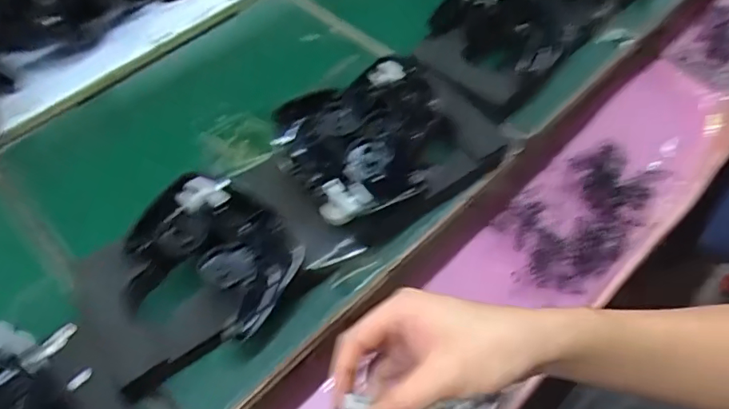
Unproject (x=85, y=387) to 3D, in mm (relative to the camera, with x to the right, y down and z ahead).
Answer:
(-205, 135, 393)

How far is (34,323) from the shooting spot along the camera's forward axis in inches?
17.33

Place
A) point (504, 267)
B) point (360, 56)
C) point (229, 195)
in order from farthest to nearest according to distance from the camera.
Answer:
point (360, 56) → point (504, 267) → point (229, 195)

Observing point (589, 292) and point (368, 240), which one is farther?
point (589, 292)

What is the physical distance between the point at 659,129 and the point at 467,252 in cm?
30.6

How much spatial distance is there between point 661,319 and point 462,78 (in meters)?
0.304

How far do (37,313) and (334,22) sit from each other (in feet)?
1.480

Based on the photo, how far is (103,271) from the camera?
0.452 m

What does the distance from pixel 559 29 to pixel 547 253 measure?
25.8 cm

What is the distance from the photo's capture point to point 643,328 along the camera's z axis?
363mm

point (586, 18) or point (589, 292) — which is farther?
point (586, 18)

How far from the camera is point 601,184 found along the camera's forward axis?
606mm

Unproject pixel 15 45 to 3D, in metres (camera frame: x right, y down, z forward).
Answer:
(-0.409, -0.187, 0.624)

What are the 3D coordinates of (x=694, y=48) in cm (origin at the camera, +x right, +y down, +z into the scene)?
(46.5, -22.0, 75.1)

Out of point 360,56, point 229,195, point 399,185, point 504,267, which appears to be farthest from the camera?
point 360,56

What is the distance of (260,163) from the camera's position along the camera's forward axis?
50.6 cm

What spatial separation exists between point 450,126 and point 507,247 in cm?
15.3

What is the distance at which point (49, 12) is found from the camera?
64.0 centimetres

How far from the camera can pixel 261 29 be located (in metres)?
0.647

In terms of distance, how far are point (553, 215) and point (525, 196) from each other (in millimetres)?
37

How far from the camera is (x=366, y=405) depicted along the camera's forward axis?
0.341 m

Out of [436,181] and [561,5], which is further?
[561,5]

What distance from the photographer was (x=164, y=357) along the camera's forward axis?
402mm
